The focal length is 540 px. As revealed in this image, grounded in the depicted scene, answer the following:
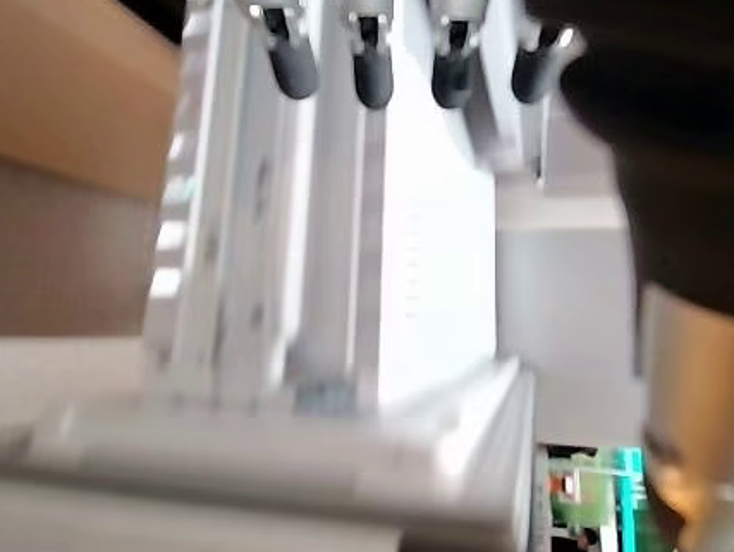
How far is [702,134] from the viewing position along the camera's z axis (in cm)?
5.5

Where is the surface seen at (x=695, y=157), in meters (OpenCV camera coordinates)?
(0.038, -0.014, 0.057)

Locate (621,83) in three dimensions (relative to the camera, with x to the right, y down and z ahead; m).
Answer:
(0.030, -0.023, 0.061)

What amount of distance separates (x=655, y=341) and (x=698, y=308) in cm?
1.3

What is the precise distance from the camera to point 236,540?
0.186 m

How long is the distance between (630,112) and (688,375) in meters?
0.046

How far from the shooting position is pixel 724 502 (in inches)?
3.68

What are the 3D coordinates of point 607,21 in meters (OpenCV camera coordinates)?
(0.026, -0.028, 0.056)

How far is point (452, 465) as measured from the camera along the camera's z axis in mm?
207

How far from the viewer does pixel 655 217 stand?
0.223 feet

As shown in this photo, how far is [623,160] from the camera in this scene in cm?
6.7

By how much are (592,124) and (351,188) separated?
0.785 feet

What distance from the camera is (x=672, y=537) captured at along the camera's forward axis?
11.6 cm

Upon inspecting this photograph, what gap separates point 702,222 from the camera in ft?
0.206

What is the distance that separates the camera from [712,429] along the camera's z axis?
8.4cm
